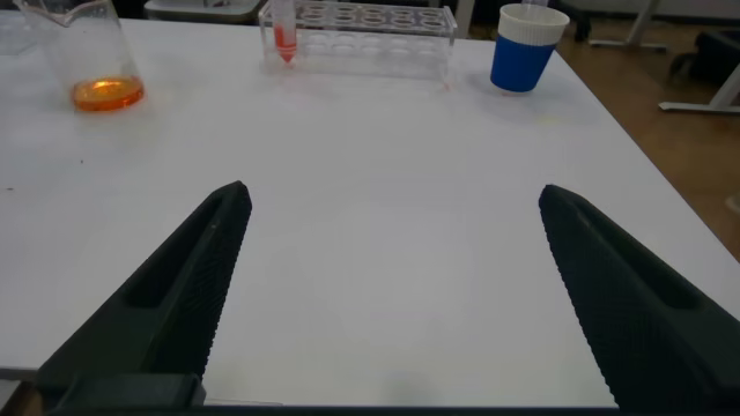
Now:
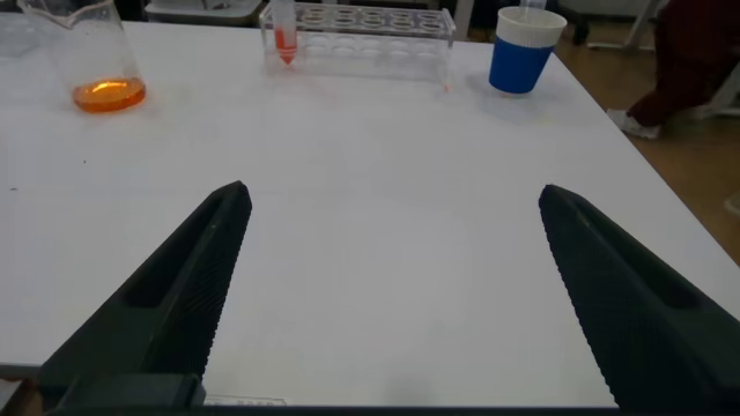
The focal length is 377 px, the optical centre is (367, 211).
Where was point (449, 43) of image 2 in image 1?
[450, 41]
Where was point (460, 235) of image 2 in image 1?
[461, 235]
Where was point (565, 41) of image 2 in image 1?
[567, 38]
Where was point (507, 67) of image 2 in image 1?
[509, 65]
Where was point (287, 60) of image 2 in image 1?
[287, 58]
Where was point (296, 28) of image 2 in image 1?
[296, 26]
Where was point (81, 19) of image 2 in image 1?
[78, 16]
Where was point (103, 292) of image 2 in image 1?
[100, 294]
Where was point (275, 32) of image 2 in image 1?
[275, 30]
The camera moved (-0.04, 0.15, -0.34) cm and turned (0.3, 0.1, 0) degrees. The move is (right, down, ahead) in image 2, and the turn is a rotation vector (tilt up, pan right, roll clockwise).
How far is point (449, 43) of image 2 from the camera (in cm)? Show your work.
In image 1: (450, 41)
Lens distortion: small
Without the rotation = (450, 41) rotated by (-0.3, -0.1, 0) degrees = (449, 43)
Disparity in x = 449 - 449 = 0 px, too small to triangulate
Estimated depth ~ 47.4 cm
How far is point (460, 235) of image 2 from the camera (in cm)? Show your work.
In image 1: (461, 235)
Lens distortion: small
Without the rotation = (461, 235) rotated by (-0.3, -0.1, 0) degrees = (460, 237)
Disparity in y = 237 - 235 = 2 px, too small to triangulate
Estimated depth ~ 30.9 cm
